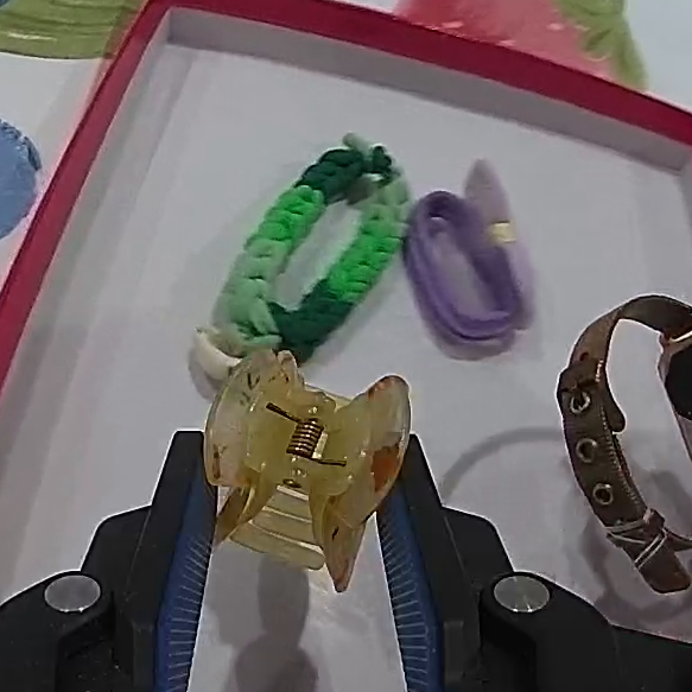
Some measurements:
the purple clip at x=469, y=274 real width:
33 millimeters
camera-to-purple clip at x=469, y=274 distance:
202 millimeters
